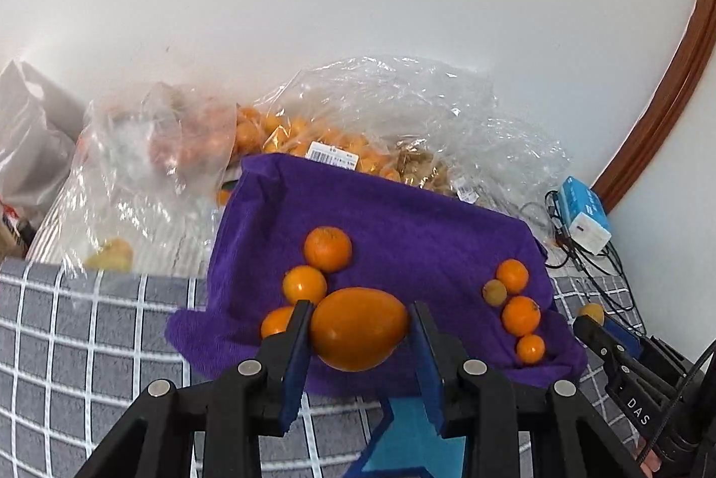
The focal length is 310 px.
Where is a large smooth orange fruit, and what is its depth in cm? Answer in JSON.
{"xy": [358, 331], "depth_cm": 10.2}
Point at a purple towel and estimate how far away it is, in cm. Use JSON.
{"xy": [406, 223], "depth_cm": 34.2}
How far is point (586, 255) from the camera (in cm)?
44.9
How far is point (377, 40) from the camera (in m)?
0.340
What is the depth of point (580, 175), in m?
0.554
